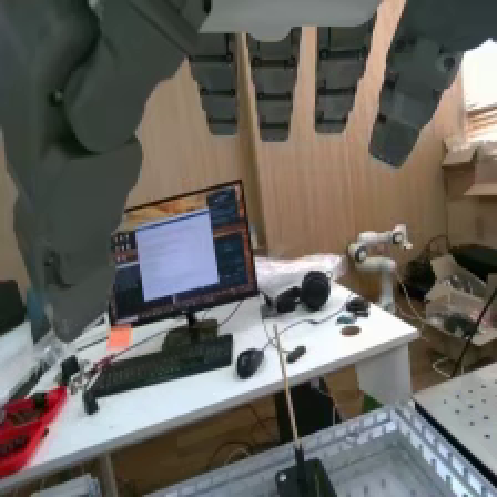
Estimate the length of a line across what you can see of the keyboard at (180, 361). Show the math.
Actual span: about 42.9 cm
Edge pixels: (96, 382), (232, 349)
Span in the image = sqrt((232 - 96)^2 + (382 - 349)^2) = 140 px
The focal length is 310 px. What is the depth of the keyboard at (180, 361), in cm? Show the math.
Distance from the camera = focal length * actual span / span in the image = 310 * 42.9 / 140 = 95.0 cm
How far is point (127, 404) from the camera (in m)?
0.814
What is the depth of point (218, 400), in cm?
74.5
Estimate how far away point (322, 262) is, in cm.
123.9
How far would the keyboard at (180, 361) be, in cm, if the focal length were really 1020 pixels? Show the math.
Distance from the camera = focal length * actual span / span in the image = 1020 * 42.9 / 140 = 312.6 cm
